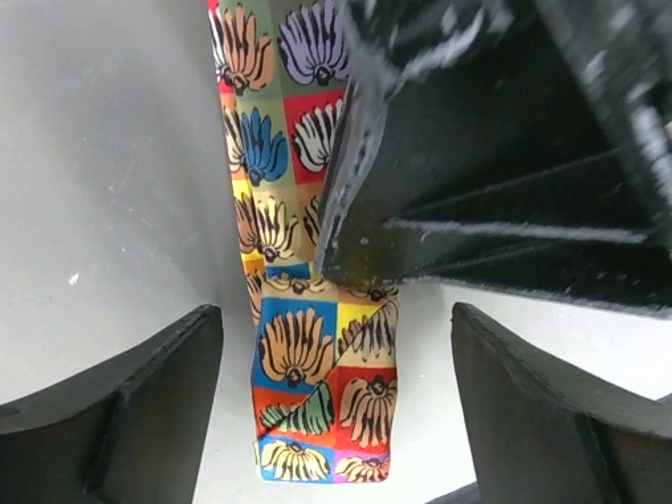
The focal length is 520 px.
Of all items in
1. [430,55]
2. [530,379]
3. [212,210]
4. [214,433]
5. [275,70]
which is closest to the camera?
[430,55]

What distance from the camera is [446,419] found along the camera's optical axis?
0.179 m

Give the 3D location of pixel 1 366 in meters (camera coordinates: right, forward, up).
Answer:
(-0.106, 0.161, -0.036)

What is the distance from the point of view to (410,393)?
17.3cm

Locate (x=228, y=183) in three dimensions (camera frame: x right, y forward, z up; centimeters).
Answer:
(-2.9, 13.9, 1.8)

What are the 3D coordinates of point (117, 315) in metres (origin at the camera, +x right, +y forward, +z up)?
(-0.066, 0.155, -0.019)

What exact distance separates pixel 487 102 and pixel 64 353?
0.151 meters

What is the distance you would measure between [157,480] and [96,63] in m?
0.096

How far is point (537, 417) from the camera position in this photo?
0.084 meters

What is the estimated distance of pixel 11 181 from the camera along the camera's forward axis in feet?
0.446

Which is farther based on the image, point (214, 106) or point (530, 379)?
point (214, 106)

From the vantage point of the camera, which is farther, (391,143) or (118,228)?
(118,228)

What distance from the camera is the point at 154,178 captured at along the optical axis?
13.7 centimetres

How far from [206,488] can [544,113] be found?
178 millimetres

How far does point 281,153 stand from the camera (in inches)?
5.00

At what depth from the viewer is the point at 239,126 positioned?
12.8 cm

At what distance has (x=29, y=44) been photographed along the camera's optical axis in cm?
12.2

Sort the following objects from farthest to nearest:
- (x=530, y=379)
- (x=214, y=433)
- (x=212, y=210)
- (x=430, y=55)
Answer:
(x=214, y=433) > (x=212, y=210) > (x=530, y=379) > (x=430, y=55)

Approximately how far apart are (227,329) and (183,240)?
0.032m

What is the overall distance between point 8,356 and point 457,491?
16.4 cm

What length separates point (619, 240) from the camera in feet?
0.229

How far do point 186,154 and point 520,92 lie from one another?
0.097 meters

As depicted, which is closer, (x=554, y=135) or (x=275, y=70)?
(x=554, y=135)
